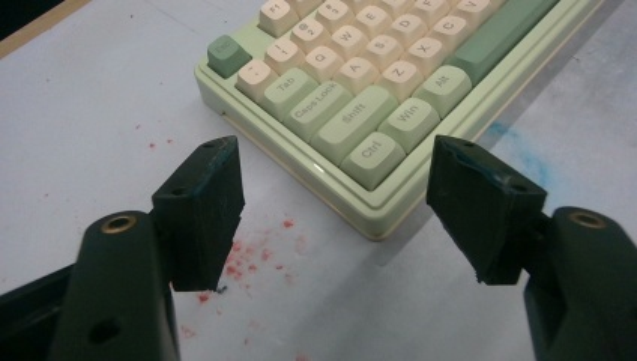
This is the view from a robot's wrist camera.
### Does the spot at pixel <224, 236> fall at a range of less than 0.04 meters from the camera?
nope

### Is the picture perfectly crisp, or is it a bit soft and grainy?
A bit soft and grainy

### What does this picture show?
A green and cream keyboard sits on a pale, paint-stained surface, with dark gripper jaws in the foreground.

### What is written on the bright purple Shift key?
The Shift key is light green, not purple; it reads "Shift".

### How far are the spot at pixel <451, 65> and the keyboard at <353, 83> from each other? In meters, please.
approx. 0.046 meters

